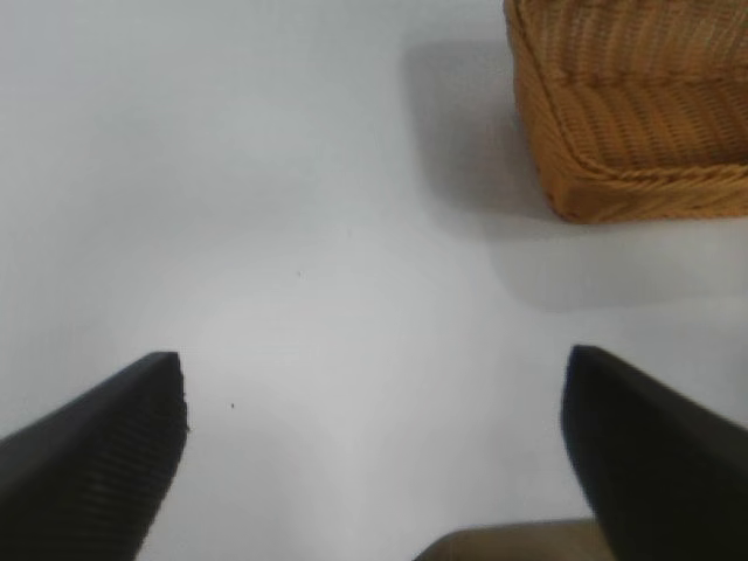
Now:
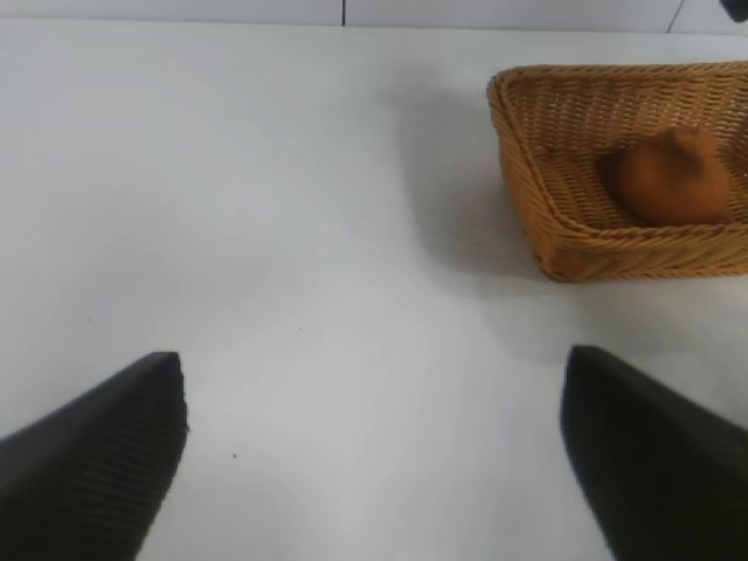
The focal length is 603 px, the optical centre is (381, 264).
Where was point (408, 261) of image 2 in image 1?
[411, 197]
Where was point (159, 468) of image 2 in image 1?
on the gripper
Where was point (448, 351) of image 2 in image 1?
[451, 296]
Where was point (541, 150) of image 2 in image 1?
[560, 74]
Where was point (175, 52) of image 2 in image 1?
out of view
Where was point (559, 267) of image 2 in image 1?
[572, 207]
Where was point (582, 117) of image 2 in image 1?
[606, 36]
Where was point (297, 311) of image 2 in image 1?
[292, 252]
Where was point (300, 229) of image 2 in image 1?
[296, 161]
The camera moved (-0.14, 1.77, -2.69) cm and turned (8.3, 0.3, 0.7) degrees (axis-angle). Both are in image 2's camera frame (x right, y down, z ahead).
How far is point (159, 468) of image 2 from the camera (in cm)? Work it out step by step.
In image 1: it moves with the camera, so can't triangulate
Estimated depth: about 11.0 cm
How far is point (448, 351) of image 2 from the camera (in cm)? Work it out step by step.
In image 1: (451, 296)
Lens distortion: small
Without the rotation = (451, 296) rotated by (-8.3, -0.3, -0.7) degrees = (450, 384)
Disparity in y = 384 - 351 = 33 px
Pixels from centre = 384 - 264 = 120 px
Depth = (focal length * move down - pixels from centre * move ahead) / disparity = (603 * 1.77 - 120 * (-2.69)) / 33 = (1067.31 - (-322.8)) / 33 = 1390.11 / 33 = 42.1 cm
